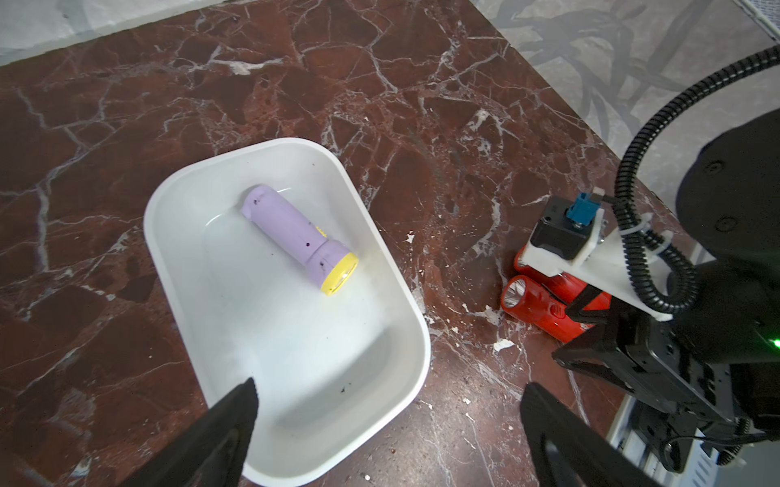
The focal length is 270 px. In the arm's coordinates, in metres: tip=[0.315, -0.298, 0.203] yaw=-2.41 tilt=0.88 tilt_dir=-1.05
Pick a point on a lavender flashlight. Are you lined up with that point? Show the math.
Lavender flashlight: at (329, 261)
Spot straight below the gripper: (342, 372)
Offset right in the image ≈ -0.021 m
Offset up in the image ≈ 0.090 m
Image right, in the arm's axes = (cos(yaw), sin(yaw)) = (cos(-2.41), sin(-2.41)) = (-0.744, -0.668)
Image up, in the arm's axes = (-sin(yaw), cos(yaw)) = (0.668, -0.744)
Move = offset right × image right + offset up × image up = -0.021 × (-0.744, -0.668) + 0.090 × (0.668, -0.744) = (0.076, -0.053) m
Target = tip + move = (0.315, -0.298) + (0.076, -0.053) = (0.391, -0.351) m
Length of the move = √(0.076² + (-0.053)²) = 0.093 m
Lined up (within 0.02 m)? 0.093 ≥ 0.02, so no
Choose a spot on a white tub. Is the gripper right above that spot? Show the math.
White tub: at (334, 356)
Spot straight below the gripper: (342, 372)
Offset right in the image ≈ -0.009 m
Offset up in the image ≈ 0.014 m
Image right, in the arm's axes = (cos(yaw), sin(yaw)) = (cos(-2.41), sin(-2.41)) = (-0.744, -0.668)
Image up, in the arm's axes = (-sin(yaw), cos(yaw)) = (0.668, -0.744)
Move = offset right × image right + offset up × image up = -0.009 × (-0.744, -0.668) + 0.014 × (0.668, -0.744) = (0.016, -0.004) m
Target = tip + move = (0.315, -0.298) + (0.016, -0.004) = (0.331, -0.302) m
Length of the move = √(0.016² + (-0.004)²) = 0.016 m
Lined up (within 0.02 m)? 0.016 < 0.02, so yes
